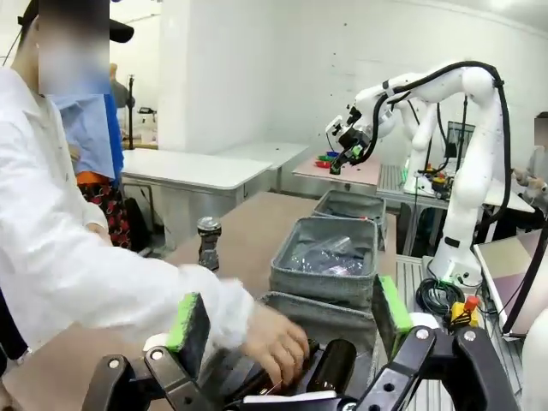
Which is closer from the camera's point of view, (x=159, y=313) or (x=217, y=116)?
(x=159, y=313)

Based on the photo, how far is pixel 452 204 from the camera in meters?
0.91

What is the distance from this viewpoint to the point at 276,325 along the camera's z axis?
0.41 metres

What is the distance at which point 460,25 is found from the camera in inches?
103.30

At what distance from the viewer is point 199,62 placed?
2142 mm

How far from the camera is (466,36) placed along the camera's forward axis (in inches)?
104.41

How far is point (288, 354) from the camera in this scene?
39.1 cm

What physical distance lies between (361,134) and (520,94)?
323.4 cm

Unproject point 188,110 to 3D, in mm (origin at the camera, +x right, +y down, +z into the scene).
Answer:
(-638, -746, 2163)

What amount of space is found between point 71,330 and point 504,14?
14.352 feet

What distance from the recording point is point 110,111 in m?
1.38

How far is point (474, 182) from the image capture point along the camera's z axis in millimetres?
770

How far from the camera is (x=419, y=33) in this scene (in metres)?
2.84

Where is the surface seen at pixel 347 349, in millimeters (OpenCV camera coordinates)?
(119, 230, 469)

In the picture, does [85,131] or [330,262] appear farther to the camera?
[85,131]

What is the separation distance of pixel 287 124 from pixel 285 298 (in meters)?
3.44

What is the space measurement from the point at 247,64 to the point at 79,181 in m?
2.17

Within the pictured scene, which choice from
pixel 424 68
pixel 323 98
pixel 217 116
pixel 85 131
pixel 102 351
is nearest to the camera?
pixel 102 351

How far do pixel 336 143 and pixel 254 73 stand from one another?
7.848 ft

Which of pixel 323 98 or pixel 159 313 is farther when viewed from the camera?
pixel 323 98

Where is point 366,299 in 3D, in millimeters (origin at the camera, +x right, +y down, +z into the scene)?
(185, 178, 590)

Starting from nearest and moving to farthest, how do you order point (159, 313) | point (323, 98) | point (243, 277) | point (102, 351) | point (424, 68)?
point (159, 313), point (102, 351), point (243, 277), point (424, 68), point (323, 98)

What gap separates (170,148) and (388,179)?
168.1cm
